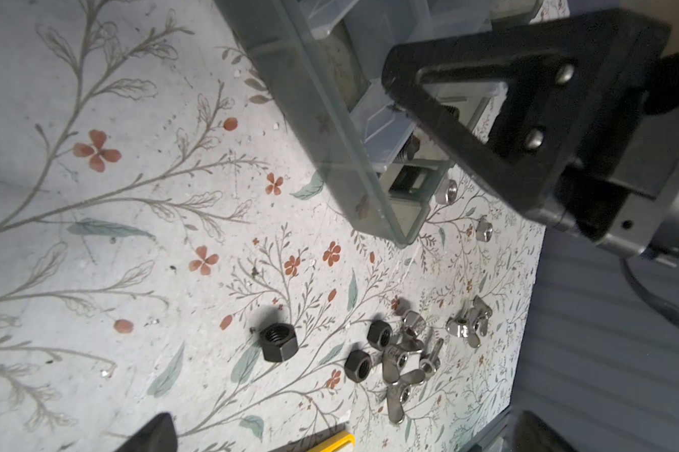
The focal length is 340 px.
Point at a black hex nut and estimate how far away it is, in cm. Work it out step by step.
Location: (277, 341)
Edge pixels: (275, 323), (282, 361)
Apparent span = sqrt((282 - 275)**2 + (361 - 323)**2) = 39 px
True span ~ 2.3 cm
Distance = focal length * true span / apparent span = 340 * 2.3 / 39 = 20.1 cm
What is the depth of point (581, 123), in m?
0.117
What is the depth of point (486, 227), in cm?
43.1
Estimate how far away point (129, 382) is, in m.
0.154
